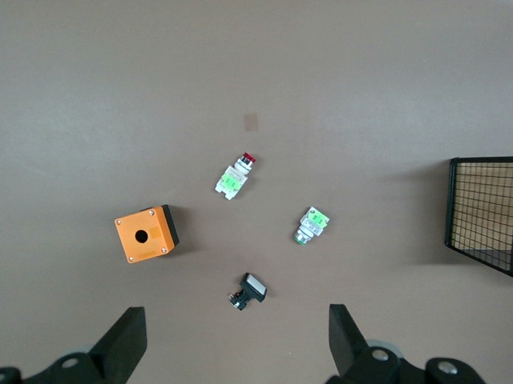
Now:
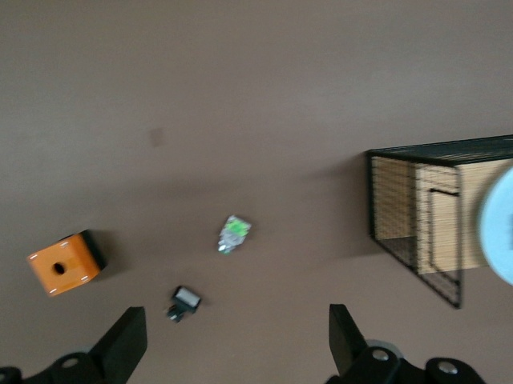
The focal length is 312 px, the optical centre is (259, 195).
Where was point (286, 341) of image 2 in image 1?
hidden
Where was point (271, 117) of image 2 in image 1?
[363, 115]
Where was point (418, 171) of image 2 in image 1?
out of view
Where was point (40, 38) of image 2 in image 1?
[158, 19]
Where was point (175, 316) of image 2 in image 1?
[239, 304]
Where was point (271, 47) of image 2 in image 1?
[372, 49]
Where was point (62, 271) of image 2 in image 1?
[144, 239]
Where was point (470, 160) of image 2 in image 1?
out of view
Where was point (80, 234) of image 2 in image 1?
[162, 207]
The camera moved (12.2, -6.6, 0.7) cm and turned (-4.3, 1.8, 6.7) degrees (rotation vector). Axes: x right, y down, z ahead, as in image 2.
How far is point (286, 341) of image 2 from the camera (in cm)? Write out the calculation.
Match in image 1: hidden, so can't triangulate
Depth by eye ≈ 59.8 cm
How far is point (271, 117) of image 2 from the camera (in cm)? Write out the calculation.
Match in image 1: (363, 115)
Lens distortion: small
Without the rotation = (363, 115) rotated by (4.3, -1.8, -6.7) degrees = (343, 79)
Parallax in x = 343 - 271 = 72 px
Pixels from centre = 343 - 259 = 84 px
Depth = (focal length * move right - pixels from centre * move ahead) / parallax = (312 * 12.2 - 84 * 0.7) / 72 = (3806.4 - 58.8) / 72 = 3747.6 / 72 = 52.0 cm
